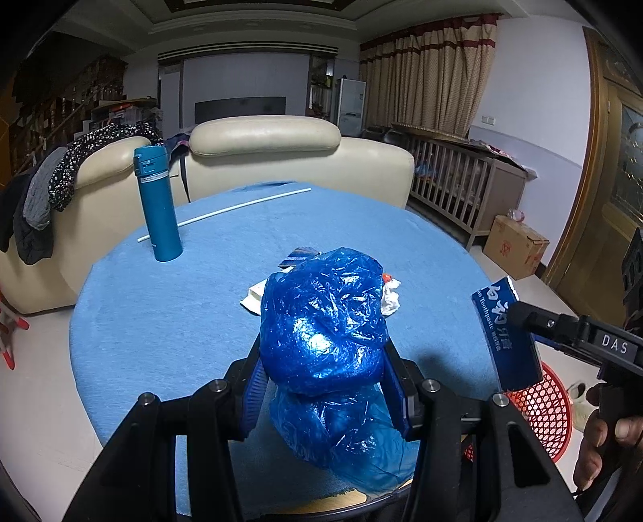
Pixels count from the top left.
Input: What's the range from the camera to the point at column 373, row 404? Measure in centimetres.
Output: roughly 9.7 cm
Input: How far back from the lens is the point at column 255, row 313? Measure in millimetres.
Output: roughly 338 mm
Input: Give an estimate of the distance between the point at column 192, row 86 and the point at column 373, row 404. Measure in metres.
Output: roughly 5.098 m
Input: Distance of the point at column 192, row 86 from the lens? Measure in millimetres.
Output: roughly 3017 mm
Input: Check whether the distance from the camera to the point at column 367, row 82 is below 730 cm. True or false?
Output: true
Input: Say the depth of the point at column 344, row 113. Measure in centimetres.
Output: roughly 397.2 cm
